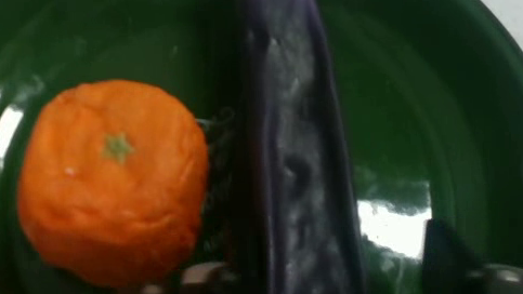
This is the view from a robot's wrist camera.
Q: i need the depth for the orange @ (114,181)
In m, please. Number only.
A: 0.182
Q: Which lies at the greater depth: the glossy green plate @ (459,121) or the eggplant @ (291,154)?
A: glossy green plate
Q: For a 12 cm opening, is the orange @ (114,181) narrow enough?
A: Yep
